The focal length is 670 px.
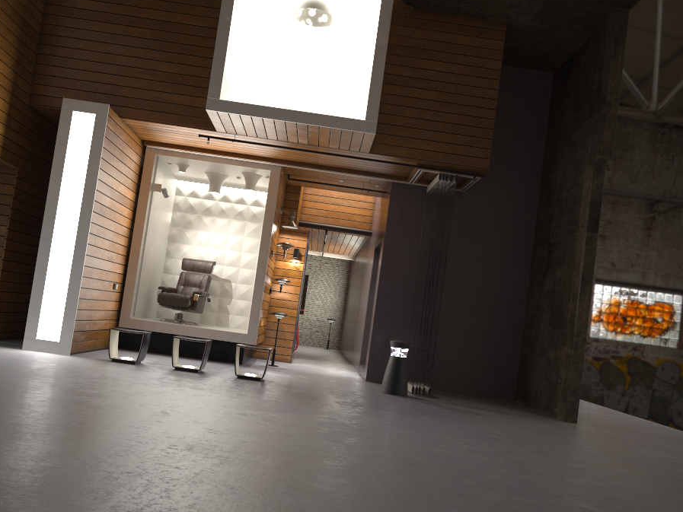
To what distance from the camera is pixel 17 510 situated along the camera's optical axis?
245 cm

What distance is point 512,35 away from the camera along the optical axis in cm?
947

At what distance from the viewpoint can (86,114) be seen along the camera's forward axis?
8.27m

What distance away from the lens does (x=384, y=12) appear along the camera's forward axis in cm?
807

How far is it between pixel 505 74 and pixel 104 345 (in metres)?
7.19

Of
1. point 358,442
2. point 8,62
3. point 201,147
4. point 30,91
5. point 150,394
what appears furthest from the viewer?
point 201,147

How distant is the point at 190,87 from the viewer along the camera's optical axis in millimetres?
8842

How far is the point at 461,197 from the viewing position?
10309mm

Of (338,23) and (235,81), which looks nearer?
(235,81)

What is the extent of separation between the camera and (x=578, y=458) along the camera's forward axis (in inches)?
214

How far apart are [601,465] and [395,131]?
5.08 metres

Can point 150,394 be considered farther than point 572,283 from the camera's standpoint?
No

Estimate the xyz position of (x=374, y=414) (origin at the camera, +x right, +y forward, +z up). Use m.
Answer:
(0.31, 6.44, -1.52)

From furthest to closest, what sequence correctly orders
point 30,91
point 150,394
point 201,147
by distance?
point 201,147, point 30,91, point 150,394

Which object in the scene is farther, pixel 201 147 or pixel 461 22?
pixel 201 147

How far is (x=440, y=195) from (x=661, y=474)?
15.7 feet

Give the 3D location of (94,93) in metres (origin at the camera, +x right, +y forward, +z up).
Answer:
(-3.20, 8.78, 2.10)

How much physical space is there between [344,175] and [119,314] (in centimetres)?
396

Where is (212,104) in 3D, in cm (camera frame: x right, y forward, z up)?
(-150, 789, 176)

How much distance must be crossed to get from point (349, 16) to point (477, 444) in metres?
6.72

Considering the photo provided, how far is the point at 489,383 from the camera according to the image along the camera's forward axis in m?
10.1

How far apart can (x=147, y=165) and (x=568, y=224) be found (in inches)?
237

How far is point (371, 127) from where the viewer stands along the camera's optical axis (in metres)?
7.95
